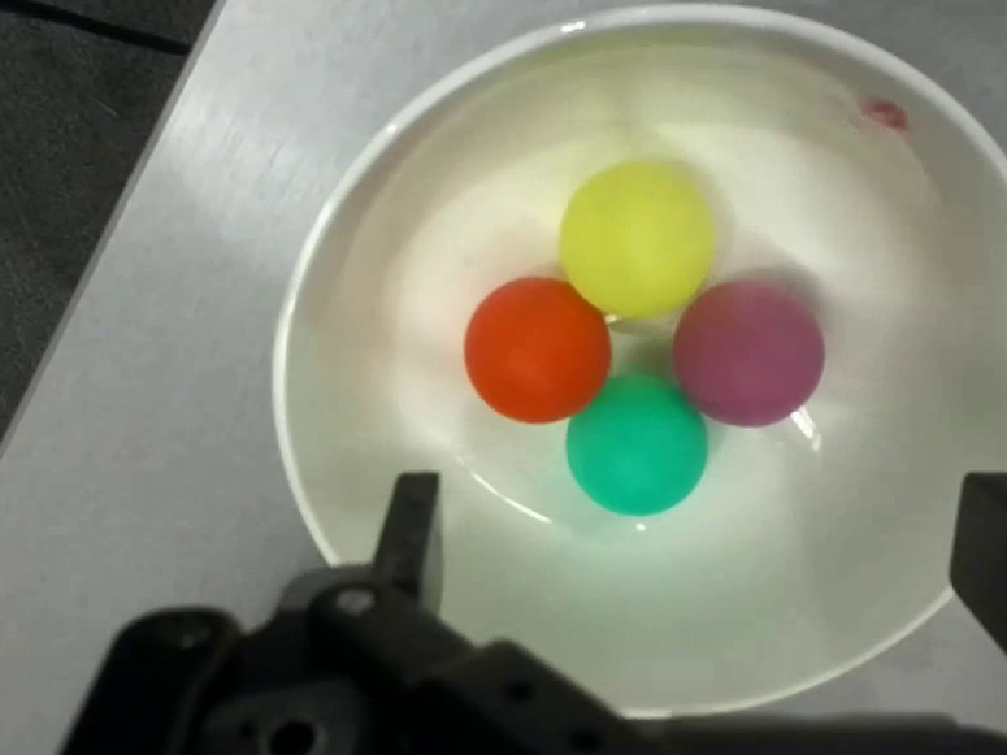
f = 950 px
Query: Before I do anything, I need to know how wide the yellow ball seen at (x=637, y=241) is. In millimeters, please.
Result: 39 millimeters
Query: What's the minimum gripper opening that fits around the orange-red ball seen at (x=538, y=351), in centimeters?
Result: 4 centimeters
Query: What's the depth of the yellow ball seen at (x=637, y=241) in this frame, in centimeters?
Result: 23 centimeters
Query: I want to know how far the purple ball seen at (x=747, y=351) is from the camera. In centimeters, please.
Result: 24 centimeters
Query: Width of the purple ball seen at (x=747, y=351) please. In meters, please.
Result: 0.04 meters
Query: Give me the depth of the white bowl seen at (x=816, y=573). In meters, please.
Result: 0.26 meters
